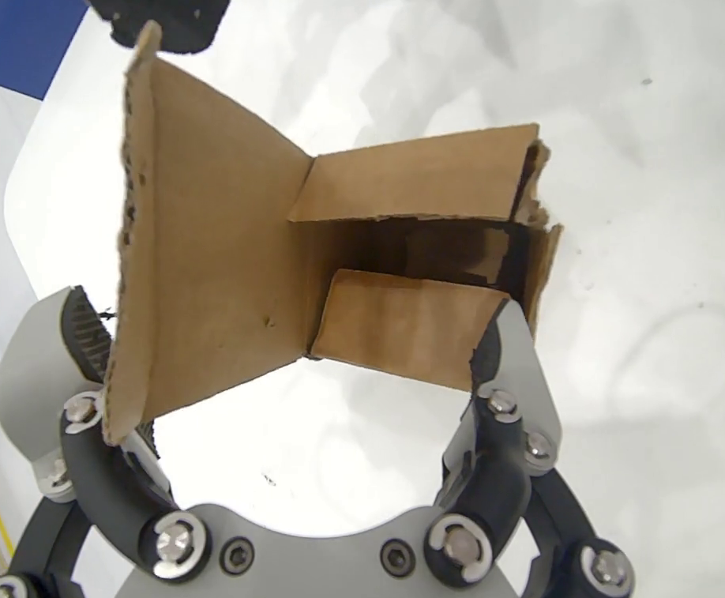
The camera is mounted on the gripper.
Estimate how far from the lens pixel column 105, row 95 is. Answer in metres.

0.303 m

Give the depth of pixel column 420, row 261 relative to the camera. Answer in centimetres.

20.8 cm

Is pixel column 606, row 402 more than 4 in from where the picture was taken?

yes

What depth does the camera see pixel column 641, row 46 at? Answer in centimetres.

17.3 cm

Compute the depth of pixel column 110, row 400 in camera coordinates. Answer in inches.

2.6 in

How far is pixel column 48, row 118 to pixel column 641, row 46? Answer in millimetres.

480 mm

